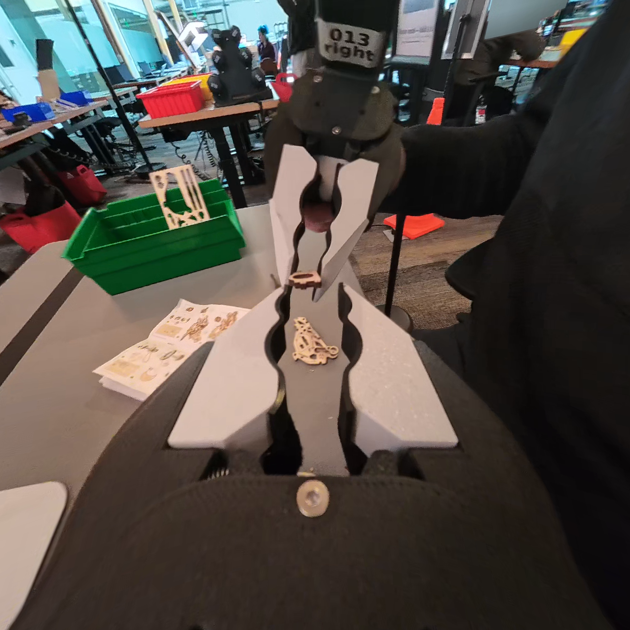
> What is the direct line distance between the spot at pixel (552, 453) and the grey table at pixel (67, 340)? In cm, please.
64.9 centimeters
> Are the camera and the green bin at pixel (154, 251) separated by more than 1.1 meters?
no
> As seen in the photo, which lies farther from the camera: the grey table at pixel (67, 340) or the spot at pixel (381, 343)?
the grey table at pixel (67, 340)
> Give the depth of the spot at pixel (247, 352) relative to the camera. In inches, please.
3.5 inches
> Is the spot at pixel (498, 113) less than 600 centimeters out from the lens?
yes
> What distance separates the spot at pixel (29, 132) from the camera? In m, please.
1.948 meters
